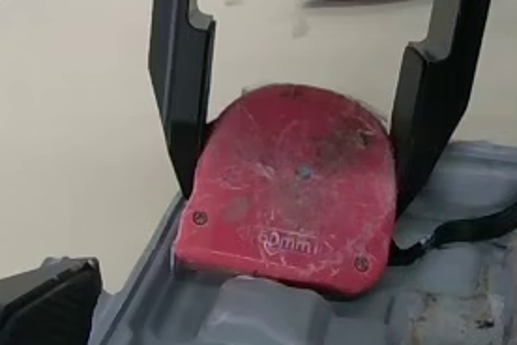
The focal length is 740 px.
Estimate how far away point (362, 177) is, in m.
0.207
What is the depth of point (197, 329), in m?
0.203
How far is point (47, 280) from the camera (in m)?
0.086
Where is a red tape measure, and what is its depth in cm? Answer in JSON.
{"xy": [291, 207], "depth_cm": 20.4}
